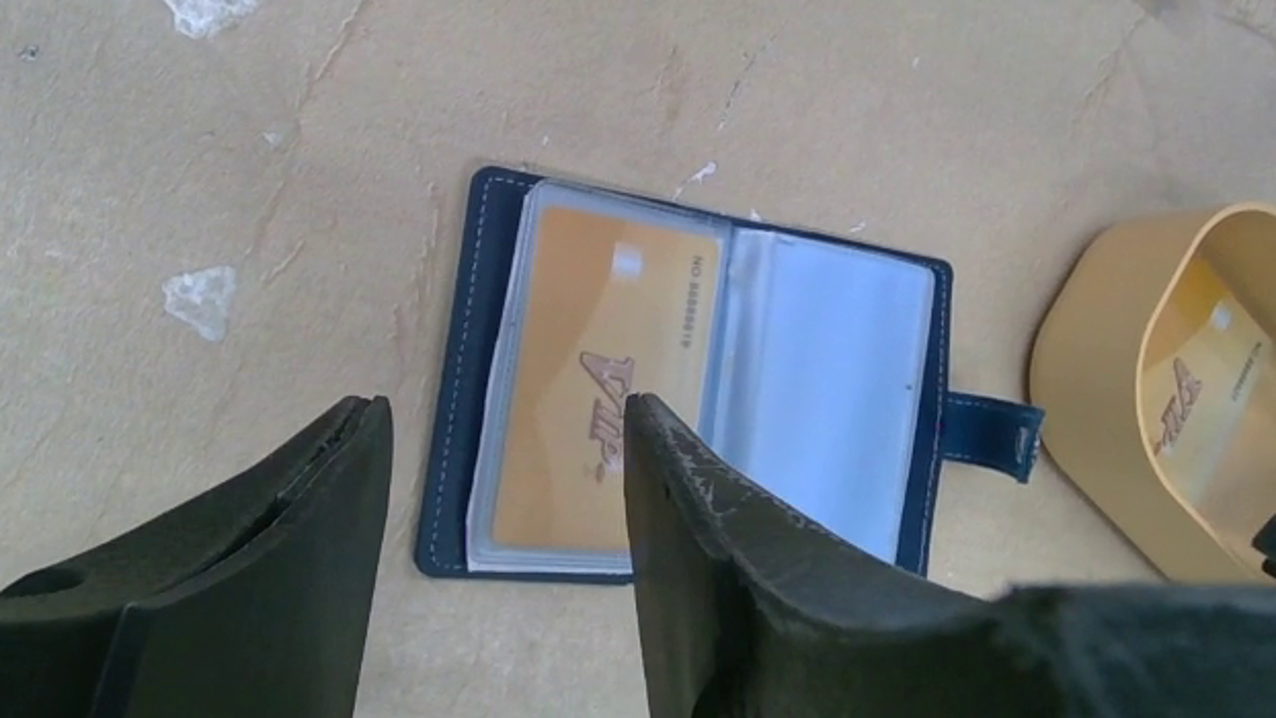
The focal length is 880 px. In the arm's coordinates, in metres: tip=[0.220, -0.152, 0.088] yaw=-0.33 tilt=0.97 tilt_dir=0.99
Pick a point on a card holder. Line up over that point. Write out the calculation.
Card holder: pixel (975, 431)
Spot straight below the gripper: (411, 392)
Error right in the image: about 0.172 m
Error up in the image: about -0.014 m
Image right, in the arm's axes = (cos(yaw), sin(yaw)) = (cos(-0.33), sin(-0.33)) = (0.946, -0.324)
Image up, in the arm's axes = (-sin(yaw), cos(yaw)) = (0.324, 0.946)
Move = error right * image right + error up * image up = 0.172 * (0.946, -0.324) + (-0.014) * (0.324, 0.946) = (0.158, -0.069) m
Goal = tip + move = (0.220, -0.152) + (0.158, -0.069) = (0.378, -0.221) m
Distance to move = sqrt(0.158^2 + (-0.069)^2) = 0.172 m
Lined up before moving (within 0.02 m)? 0.172 >= 0.02, so no
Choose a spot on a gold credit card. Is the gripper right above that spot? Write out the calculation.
Gold credit card: pixel (624, 273)
Spot straight below the gripper: (411, 392)
Error right in the image: about 0.052 m
Error up in the image: about 0.030 m
Image right, in the arm's axes = (cos(yaw), sin(yaw)) = (cos(-0.33), sin(-0.33)) = (0.946, -0.324)
Image up, in the arm's axes = (-sin(yaw), cos(yaw)) = (0.324, 0.946)
Move = error right * image right + error up * image up = 0.052 * (0.946, -0.324) + 0.030 * (0.324, 0.946) = (0.059, 0.012) m
Goal = tip + move = (0.220, -0.152) + (0.059, 0.012) = (0.279, -0.140) m
Distance to move = sqrt(0.059^2 + 0.012^2) = 0.060 m
Lined up (within 0.02 m)? 0.060 >= 0.02, so no
